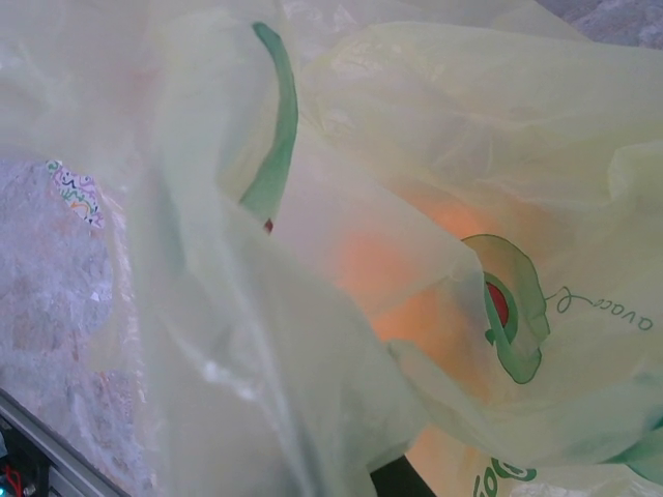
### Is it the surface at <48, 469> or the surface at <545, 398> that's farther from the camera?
the surface at <48, 469>

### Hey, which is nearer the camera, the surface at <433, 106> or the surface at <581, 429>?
the surface at <581, 429>

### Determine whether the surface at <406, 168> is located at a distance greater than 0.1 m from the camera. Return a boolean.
true

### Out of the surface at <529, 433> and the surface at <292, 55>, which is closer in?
the surface at <529, 433>

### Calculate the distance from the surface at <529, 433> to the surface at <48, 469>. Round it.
0.48 m

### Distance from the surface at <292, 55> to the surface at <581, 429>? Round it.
0.23 m

